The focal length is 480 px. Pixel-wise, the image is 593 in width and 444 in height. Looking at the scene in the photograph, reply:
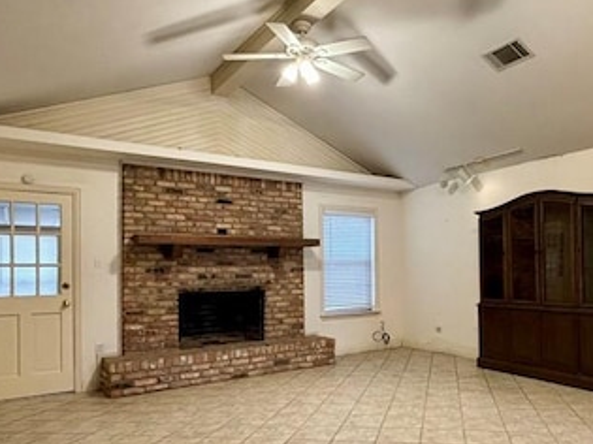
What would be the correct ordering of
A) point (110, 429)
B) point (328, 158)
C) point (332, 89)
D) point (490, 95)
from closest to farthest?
point (110, 429)
point (490, 95)
point (332, 89)
point (328, 158)

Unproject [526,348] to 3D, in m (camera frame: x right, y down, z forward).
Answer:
(2.56, 1.41, 4.82)

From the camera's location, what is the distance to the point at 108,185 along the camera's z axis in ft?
18.6

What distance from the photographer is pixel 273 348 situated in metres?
5.76

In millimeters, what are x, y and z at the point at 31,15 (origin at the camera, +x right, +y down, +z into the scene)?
(-1607, -1269, 3531)

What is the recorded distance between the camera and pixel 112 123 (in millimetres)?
5643

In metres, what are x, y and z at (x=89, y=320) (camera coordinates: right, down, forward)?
(-2.08, 1.07, 5.40)

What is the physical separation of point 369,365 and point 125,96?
415 centimetres

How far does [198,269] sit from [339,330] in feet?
7.08

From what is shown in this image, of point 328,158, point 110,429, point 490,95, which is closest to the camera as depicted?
point 110,429

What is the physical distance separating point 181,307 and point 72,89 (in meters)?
2.49

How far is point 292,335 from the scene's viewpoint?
20.8 feet

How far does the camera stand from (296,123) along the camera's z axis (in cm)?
666

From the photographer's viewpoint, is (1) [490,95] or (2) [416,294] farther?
(2) [416,294]

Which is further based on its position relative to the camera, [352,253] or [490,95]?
[352,253]

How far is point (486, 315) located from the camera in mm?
5444

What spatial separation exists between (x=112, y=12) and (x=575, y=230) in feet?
14.3

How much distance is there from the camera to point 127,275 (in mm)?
5607

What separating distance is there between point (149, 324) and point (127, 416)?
148 centimetres

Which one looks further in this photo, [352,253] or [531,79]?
[352,253]

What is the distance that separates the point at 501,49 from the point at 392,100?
147cm

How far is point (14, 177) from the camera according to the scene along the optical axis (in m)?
5.30

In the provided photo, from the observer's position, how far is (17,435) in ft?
12.9
